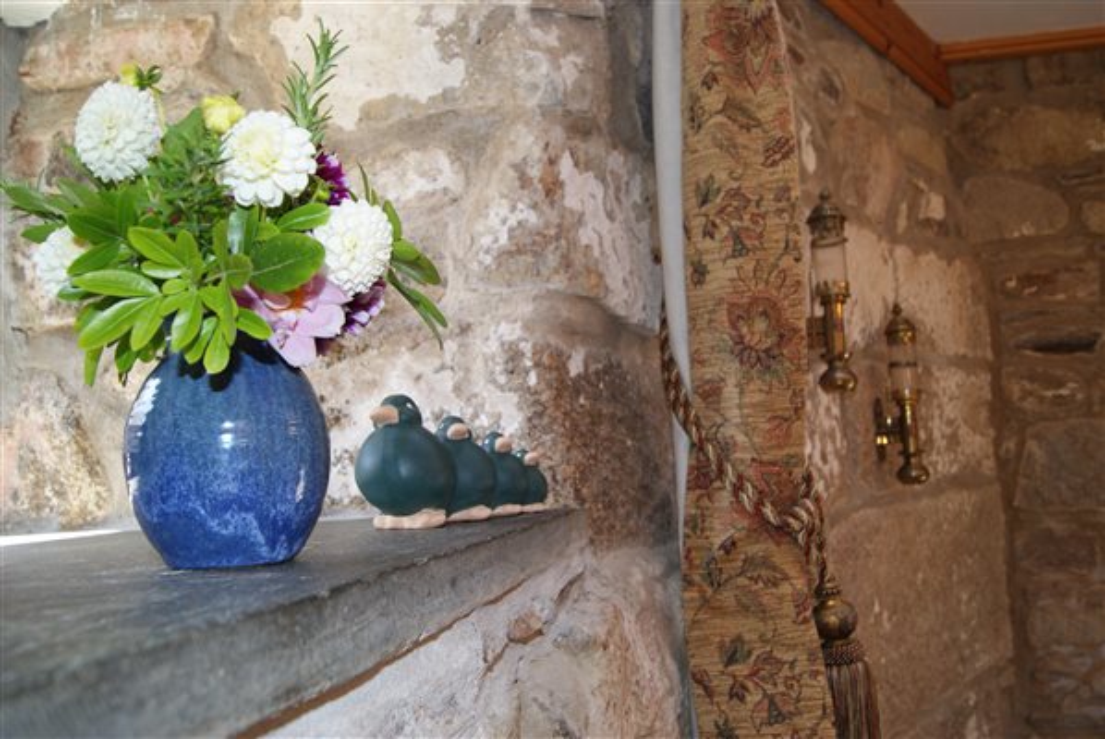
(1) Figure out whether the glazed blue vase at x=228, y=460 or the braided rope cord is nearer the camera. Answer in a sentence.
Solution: Weighing the braided rope cord against the glazed blue vase at x=228, y=460 for camera distance, the nearer is the glazed blue vase.
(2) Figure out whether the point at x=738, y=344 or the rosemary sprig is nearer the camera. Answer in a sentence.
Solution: Weighing the rosemary sprig against the point at x=738, y=344 for camera distance, the nearer is the rosemary sprig.
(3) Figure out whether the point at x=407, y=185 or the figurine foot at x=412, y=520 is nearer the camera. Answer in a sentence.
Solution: Weighing the figurine foot at x=412, y=520 against the point at x=407, y=185 for camera distance, the nearer is the figurine foot at x=412, y=520.
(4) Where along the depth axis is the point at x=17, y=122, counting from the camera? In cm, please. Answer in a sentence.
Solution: The point at x=17, y=122 lies at roughly 180 centimetres from the camera.
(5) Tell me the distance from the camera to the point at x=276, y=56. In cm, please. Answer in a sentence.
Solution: The point at x=276, y=56 appears at a camera distance of 173 centimetres.
